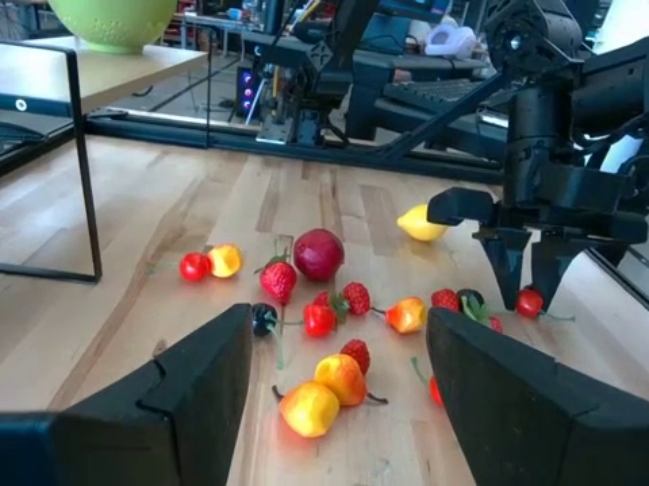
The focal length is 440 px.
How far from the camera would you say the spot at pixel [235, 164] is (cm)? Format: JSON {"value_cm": 64.9}
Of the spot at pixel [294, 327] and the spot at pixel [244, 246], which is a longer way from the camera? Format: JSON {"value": "spot at pixel [244, 246]"}
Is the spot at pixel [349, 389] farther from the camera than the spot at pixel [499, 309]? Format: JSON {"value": false}
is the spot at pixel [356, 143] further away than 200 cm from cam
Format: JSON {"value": false}
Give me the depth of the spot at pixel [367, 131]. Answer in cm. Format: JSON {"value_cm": 89.5}
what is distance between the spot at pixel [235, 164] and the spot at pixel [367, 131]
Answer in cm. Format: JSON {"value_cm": 34.5}
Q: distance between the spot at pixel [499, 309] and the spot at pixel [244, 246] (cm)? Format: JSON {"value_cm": 26.2}
